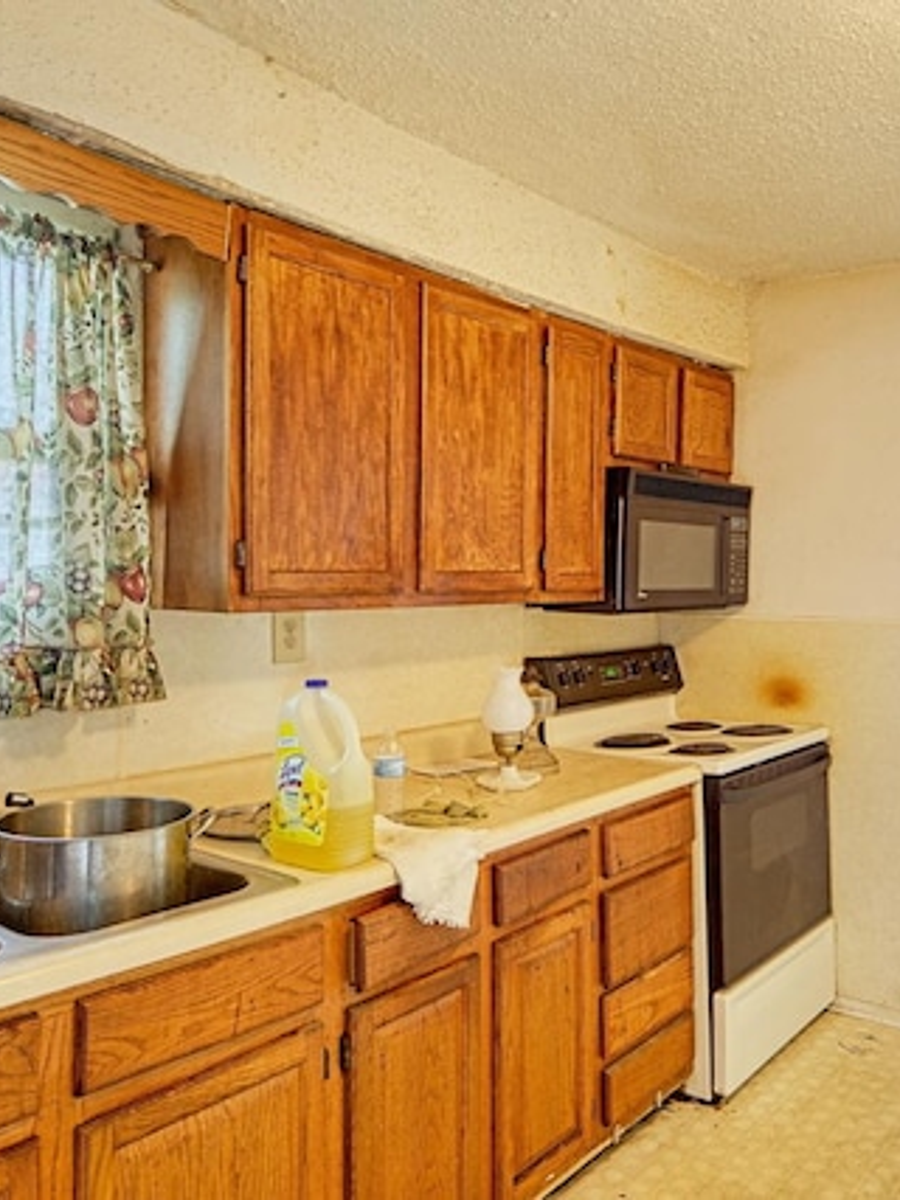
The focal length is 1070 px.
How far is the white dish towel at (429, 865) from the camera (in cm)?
181.6
